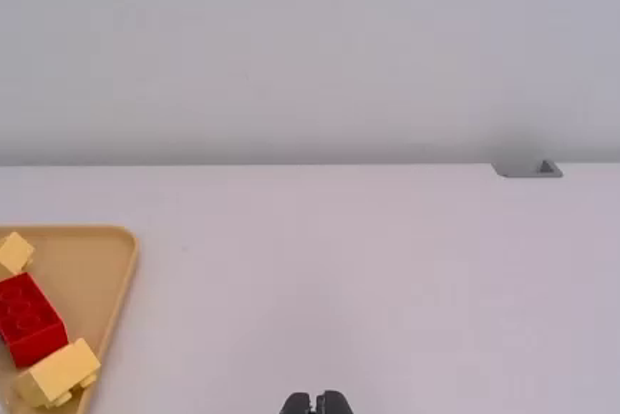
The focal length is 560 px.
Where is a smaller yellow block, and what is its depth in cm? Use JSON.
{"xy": [46, 386], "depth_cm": 28.6}
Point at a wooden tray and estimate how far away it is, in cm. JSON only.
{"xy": [82, 265], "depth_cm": 41.9}
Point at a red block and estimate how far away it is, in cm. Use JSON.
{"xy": [30, 328], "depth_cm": 33.1}
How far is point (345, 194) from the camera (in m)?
0.519
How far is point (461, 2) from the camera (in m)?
0.515
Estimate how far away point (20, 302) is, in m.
0.350
